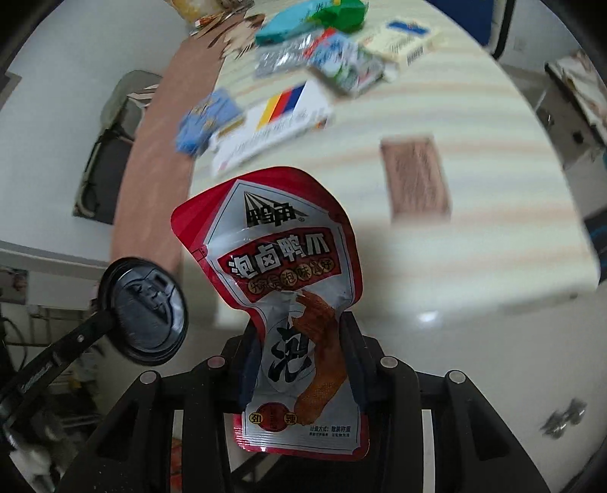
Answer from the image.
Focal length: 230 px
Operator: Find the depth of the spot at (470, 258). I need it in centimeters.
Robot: Roughly 13.3 centimeters.
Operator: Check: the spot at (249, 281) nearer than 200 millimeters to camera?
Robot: Yes.
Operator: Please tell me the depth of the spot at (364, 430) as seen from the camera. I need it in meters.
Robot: Roughly 0.073 meters.
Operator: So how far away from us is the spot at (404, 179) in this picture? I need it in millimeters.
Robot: Roughly 159 millimeters.
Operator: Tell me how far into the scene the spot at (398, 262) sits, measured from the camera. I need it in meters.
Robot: Roughly 0.154 meters.
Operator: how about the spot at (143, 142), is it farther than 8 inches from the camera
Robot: Yes.
